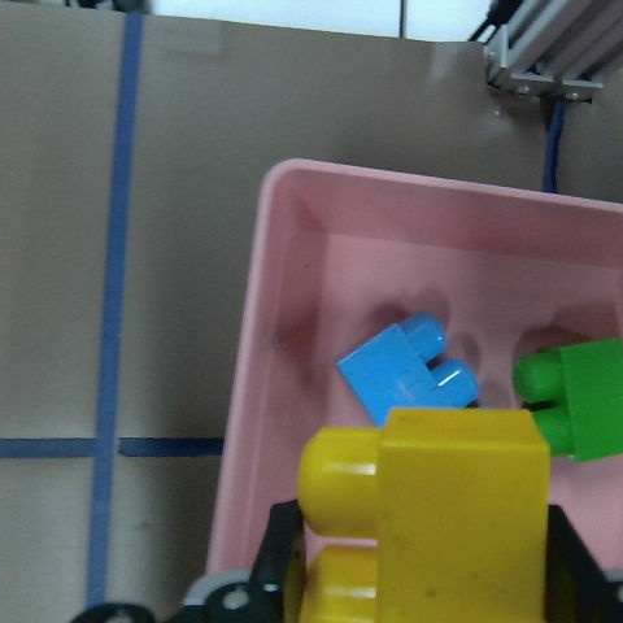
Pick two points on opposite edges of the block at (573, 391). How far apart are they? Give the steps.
Physical size: about 6.2 cm
Opposite edges: (566, 347), (585, 460)
Apparent size = sqrt((585 - 566)^2 + (460 - 347)^2) = 115 px
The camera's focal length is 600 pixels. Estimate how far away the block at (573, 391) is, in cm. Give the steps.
Distance from the camera = focal length * physical size / apparent size = 600 * 6.2 / 115 = 32.3 cm
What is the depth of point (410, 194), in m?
0.264
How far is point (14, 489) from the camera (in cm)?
31.9
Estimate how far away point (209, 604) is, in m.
0.108
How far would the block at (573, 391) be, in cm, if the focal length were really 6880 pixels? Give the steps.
Distance from the camera = focal length * physical size / apparent size = 6880 * 6.2 / 115 = 370.9 cm
